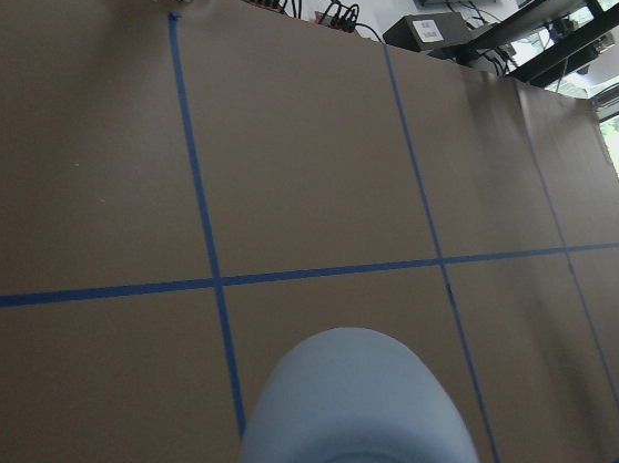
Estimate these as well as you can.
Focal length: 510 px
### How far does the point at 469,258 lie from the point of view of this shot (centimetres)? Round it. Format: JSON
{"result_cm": 87}

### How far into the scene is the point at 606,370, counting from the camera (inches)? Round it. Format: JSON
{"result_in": 40}

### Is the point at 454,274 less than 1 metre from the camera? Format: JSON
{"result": true}

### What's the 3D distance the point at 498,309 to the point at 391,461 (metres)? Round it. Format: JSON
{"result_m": 0.80}

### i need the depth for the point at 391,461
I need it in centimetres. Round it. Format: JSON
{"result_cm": 14}

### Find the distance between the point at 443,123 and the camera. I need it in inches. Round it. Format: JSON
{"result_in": 37}

